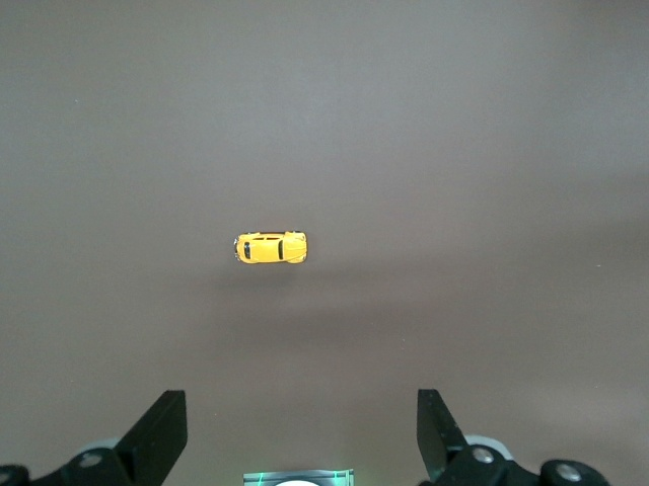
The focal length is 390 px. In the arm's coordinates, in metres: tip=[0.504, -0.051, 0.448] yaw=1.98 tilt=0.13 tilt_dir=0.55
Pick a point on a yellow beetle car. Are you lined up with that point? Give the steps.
Yellow beetle car: at (260, 247)
Going straight down, the gripper lands at: (315, 222)
Error right in the image ≈ -0.083 m
Error up in the image ≈ -0.030 m
Image right, in the arm's axes = (cos(yaw), sin(yaw)) = (cos(1.98), sin(1.98)) = (-0.398, 0.917)
Image up, in the arm's axes = (-sin(yaw), cos(yaw)) = (-0.917, -0.398)
Move = error right × image right + error up × image up = -0.083 × (-0.398, 0.917) + (-0.030) × (-0.917, -0.398) = (0.061, -0.064) m
Target = tip + move = (0.504, -0.051) + (0.061, -0.064) = (0.565, -0.115) m
Distance to move = √(0.061² + (-0.064)²) = 0.088 m
Lined up (within 0.02 m)? 0.088 ≥ 0.02, so no
